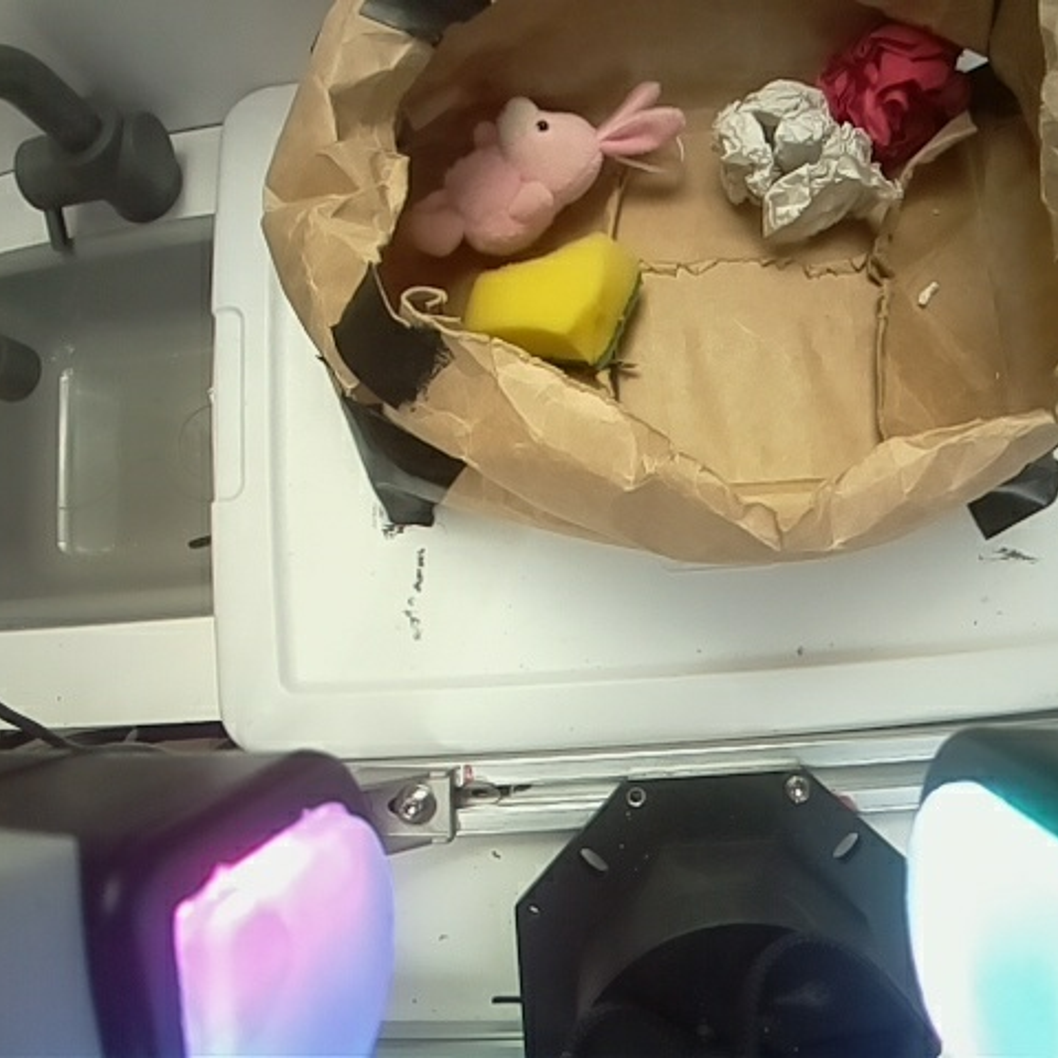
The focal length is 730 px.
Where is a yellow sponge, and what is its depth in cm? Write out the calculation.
Position in the image: (554, 300)
Endpoints: (501, 268), (628, 318)
Apparent size = sqrt((628 - 501)^2 + (318 - 268)^2) = 136 px
Actual size ≈ 4.9 cm
Depth = focal length * actual size / apparent size = 730 * 4.9 / 136 = 26.3 cm
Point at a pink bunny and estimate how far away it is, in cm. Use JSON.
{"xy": [525, 173], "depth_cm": 26.2}
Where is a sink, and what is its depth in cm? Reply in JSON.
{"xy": [67, 466], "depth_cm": 30.3}
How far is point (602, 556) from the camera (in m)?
0.28
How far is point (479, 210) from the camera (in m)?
0.27
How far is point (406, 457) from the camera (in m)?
0.21
